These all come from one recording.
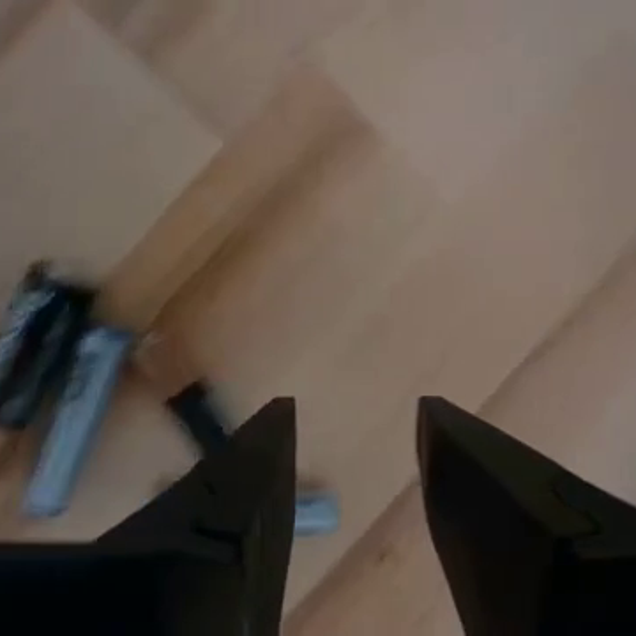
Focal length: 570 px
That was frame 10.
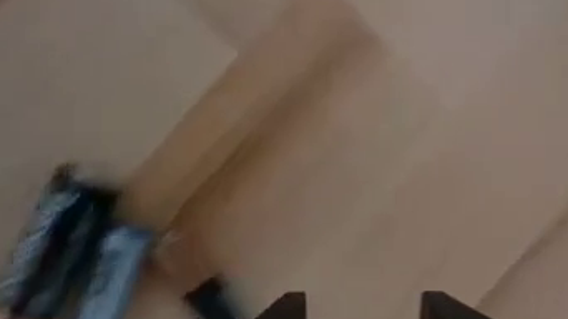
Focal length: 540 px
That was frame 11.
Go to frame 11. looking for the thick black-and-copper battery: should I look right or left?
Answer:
left
